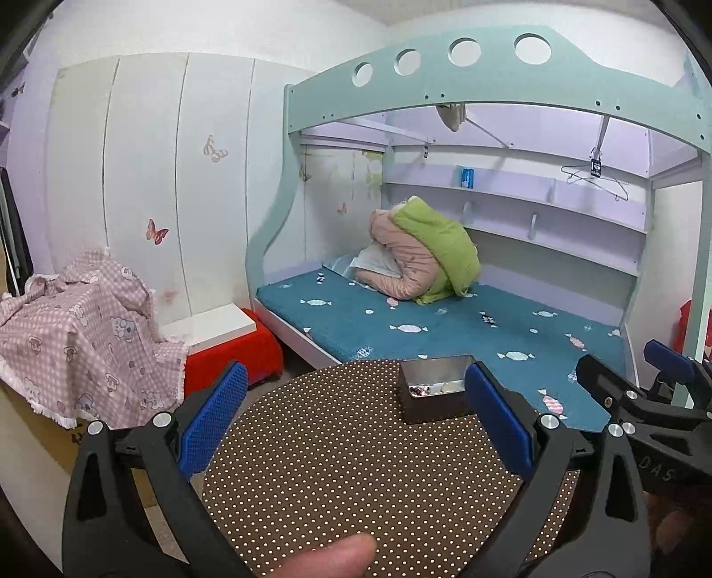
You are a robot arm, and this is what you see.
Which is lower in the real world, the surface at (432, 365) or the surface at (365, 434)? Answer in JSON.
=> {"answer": "surface at (365, 434)"}
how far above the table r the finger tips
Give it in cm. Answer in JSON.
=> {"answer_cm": 27.9}
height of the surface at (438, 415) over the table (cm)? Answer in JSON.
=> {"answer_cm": 1.5}
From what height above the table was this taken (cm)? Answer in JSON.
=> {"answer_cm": 36.0}
